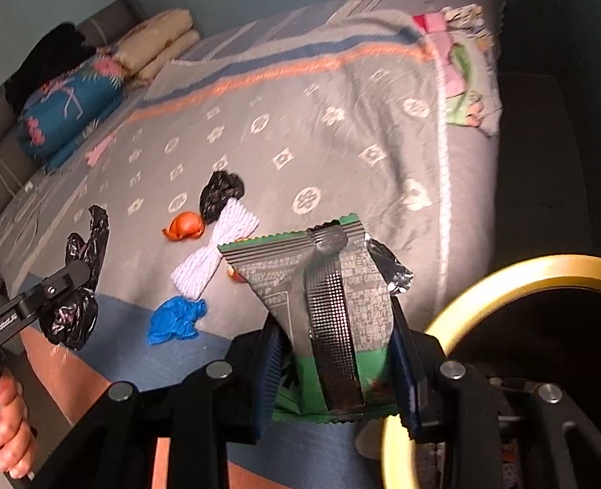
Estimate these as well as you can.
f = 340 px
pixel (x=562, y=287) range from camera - 21 centimetres
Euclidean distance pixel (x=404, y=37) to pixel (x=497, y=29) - 55 centimetres
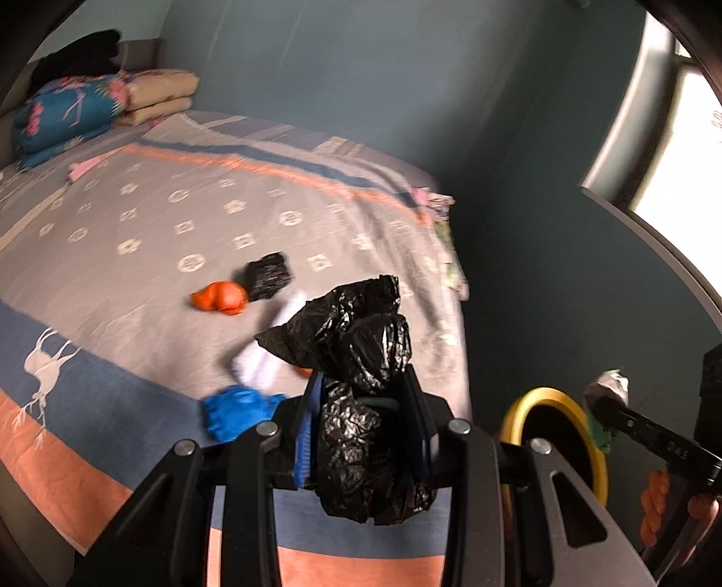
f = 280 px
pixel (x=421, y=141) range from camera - 138 centimetres
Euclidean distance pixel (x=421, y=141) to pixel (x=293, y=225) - 126 centimetres
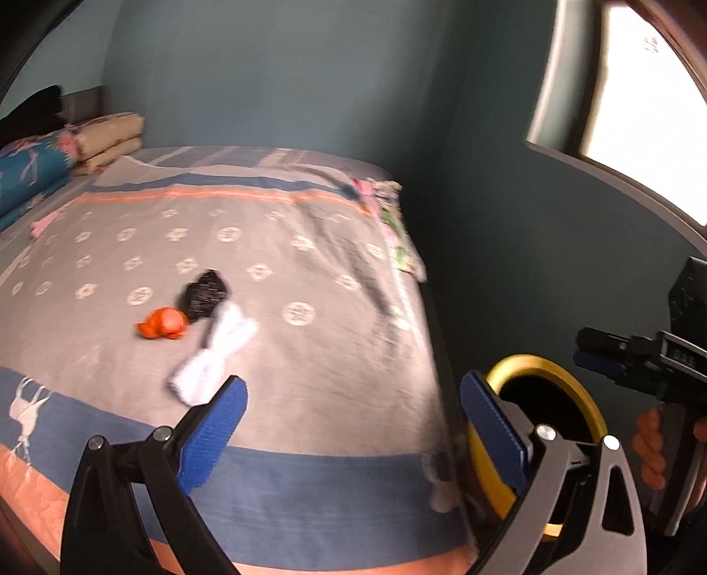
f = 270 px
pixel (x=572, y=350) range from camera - 46 centimetres
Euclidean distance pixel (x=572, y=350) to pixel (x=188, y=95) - 224 centimetres
